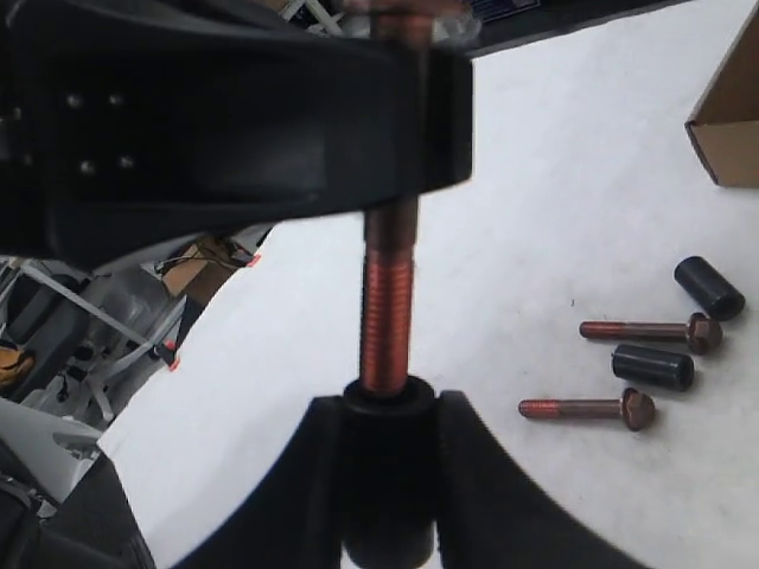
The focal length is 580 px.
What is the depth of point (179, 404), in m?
0.606
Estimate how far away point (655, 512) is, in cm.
26.5
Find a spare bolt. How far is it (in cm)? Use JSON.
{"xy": [646, 331], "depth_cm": 32.0}
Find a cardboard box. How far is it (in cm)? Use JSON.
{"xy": [729, 113], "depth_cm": 33.6}
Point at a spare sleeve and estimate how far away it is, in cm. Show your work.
Position in the image: (710, 288)
Edge pixels: (681, 262), (735, 316)
Size in the image = sqrt((735 - 681)^2 + (316 - 262)^2) = 76 px
True size ≈ 3.8 cm
Depth = focal length * true size / size in the image = 580 * 3.8 / 76 = 29.0 cm
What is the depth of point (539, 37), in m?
0.639
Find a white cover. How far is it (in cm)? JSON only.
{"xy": [569, 191], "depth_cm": 44.0}
